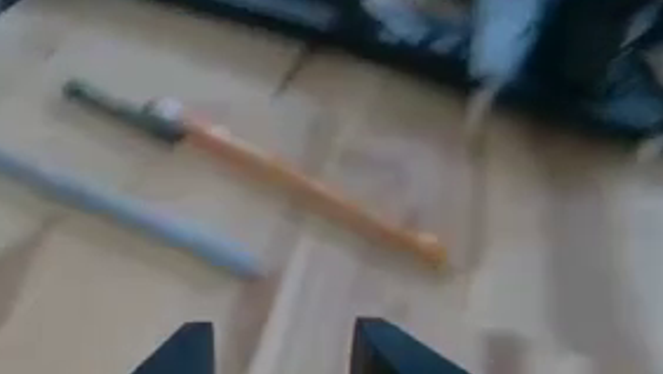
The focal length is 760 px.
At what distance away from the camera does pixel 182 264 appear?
0.324 meters

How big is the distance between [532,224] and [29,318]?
262 millimetres

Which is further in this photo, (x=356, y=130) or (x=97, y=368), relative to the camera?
(x=356, y=130)

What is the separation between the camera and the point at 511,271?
0.382 metres

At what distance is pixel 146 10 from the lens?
518 millimetres

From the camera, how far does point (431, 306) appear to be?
345mm

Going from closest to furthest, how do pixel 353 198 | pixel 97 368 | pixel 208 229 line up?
pixel 97 368 → pixel 208 229 → pixel 353 198

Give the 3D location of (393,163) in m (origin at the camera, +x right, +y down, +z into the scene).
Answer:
(0.032, -0.013, 0.434)

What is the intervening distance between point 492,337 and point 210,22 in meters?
0.298

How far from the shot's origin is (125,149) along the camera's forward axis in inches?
15.06

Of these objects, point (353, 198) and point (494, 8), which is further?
point (494, 8)

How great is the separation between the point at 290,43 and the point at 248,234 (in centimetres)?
20.9

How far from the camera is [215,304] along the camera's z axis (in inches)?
12.21

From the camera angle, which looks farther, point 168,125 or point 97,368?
point 168,125

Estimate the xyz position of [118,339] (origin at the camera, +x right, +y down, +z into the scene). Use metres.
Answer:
(-0.081, 0.058, 0.281)

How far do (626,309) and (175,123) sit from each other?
239 millimetres

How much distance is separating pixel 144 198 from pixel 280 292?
0.082m

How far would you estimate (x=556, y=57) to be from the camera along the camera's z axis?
1.706 ft

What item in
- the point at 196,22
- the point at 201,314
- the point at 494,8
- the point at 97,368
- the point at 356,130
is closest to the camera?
the point at 97,368

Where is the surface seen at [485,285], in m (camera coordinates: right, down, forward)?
(0.068, 0.046, 0.366)

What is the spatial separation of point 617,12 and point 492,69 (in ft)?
0.252

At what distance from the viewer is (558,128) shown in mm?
519

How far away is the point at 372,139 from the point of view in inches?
17.70
